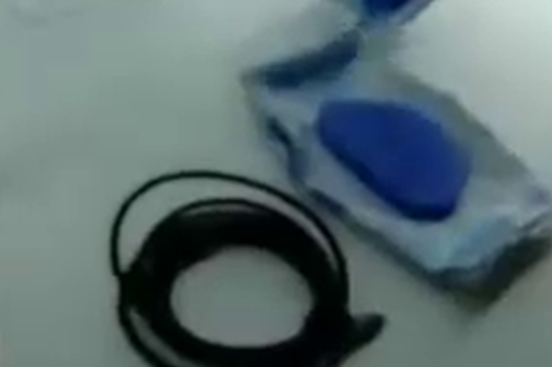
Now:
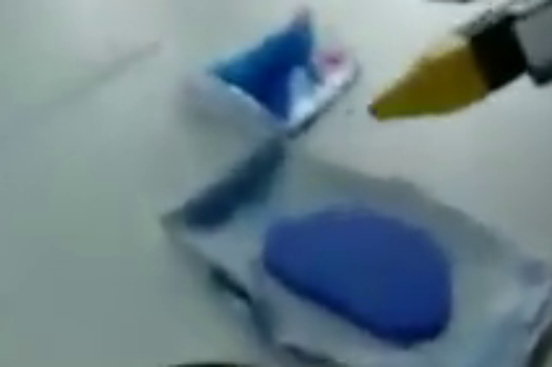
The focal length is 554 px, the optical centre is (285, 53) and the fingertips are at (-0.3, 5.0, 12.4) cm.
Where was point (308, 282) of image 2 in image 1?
[345, 148]
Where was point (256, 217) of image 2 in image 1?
[318, 91]
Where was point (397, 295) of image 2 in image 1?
[414, 178]
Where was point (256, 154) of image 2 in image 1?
[333, 46]
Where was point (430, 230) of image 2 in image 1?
[462, 140]
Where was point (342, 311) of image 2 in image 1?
[366, 178]
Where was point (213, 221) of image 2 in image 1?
[280, 85]
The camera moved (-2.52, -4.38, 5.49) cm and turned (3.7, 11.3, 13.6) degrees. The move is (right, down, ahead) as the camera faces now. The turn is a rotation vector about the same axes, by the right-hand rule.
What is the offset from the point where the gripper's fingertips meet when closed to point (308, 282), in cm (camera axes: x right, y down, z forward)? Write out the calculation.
Match in image 1: (345, 148)
Lens distortion: too large to triangulate
Depth by eye ≈ 26.8 cm
Right of the camera ≈ 1.2 cm
Down from the camera ≈ 11.8 cm
From the fingertips = (right, down, depth) - fingertips = (1.2, 11.8, 26.8) - (-0.3, 5.0, 12.4) = (1.5, 6.8, 14.4) cm
Would the fingertips close on that exact spot? no
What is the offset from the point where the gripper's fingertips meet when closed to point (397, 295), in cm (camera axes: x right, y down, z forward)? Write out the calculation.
Match in image 1: (414, 178)
Lens distortion: too large to triangulate
Depth by eye ≈ 25.6 cm
Right of the camera ≈ 5.6 cm
Down from the camera ≈ 12.2 cm
From the fingertips = (right, down, depth) - fingertips = (5.6, 12.2, 25.6) - (-0.3, 5.0, 12.4) = (5.9, 7.2, 13.2) cm
Would the fingertips close on that exact spot? no
